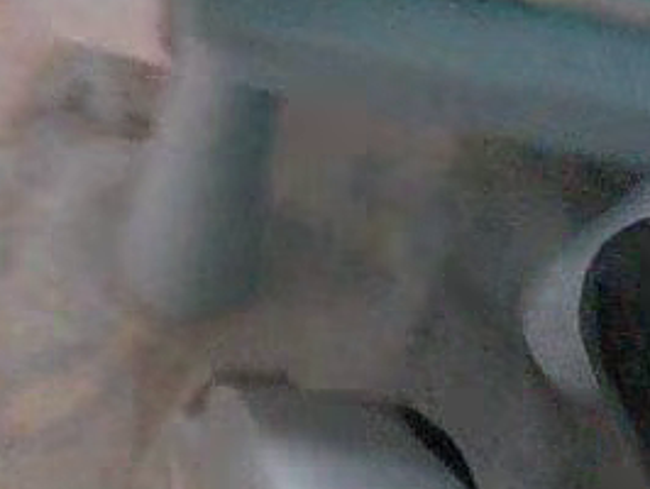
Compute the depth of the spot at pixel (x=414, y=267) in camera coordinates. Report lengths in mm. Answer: 675 mm
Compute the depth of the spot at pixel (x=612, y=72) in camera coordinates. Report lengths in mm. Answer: 387 mm
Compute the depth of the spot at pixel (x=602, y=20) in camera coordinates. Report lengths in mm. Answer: 373 mm
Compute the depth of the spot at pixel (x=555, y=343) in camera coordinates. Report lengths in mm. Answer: 631 mm
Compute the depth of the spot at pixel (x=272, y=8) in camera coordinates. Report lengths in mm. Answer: 377 mm
